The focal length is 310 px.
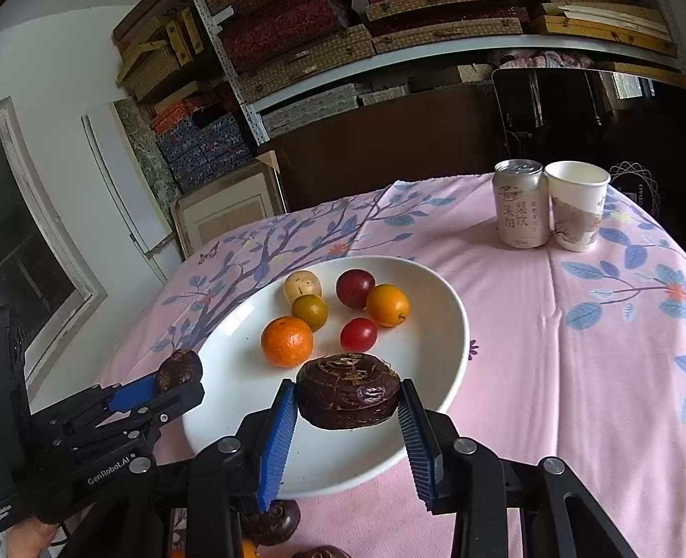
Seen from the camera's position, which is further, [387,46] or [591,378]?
[387,46]

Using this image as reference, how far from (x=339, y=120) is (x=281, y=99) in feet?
0.834

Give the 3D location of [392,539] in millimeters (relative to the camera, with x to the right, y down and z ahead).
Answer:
(29, 152, 131)

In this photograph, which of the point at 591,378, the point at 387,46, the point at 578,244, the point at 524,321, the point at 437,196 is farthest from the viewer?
the point at 387,46

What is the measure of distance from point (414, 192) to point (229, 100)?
1234mm

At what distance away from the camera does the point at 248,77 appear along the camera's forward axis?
0.989 m

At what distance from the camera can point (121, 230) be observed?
1174 millimetres

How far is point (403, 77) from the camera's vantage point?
1043 mm

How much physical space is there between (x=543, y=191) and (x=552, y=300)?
0.386ft

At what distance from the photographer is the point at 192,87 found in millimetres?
1199

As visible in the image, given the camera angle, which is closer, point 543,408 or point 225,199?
point 543,408

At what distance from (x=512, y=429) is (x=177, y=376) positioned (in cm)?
22.7

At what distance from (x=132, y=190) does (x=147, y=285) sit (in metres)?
0.483

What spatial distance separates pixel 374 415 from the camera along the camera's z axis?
0.329ft

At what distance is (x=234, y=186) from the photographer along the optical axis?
4.041ft

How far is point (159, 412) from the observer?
0.143 meters

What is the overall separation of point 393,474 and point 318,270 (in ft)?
0.770

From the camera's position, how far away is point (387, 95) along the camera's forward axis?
0.992m

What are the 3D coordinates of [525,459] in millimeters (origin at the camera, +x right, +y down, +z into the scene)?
(113, 108, 140)

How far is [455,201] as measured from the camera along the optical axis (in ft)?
1.433

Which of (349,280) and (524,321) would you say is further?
(349,280)

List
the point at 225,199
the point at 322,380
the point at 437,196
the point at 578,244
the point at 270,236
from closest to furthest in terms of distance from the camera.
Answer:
the point at 322,380 → the point at 578,244 → the point at 437,196 → the point at 270,236 → the point at 225,199

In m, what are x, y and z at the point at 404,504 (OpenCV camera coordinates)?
(0.038, 0.137, 0.149)
